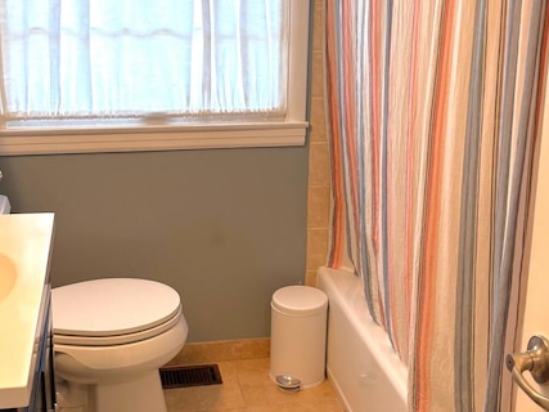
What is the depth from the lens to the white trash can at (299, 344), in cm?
285.0
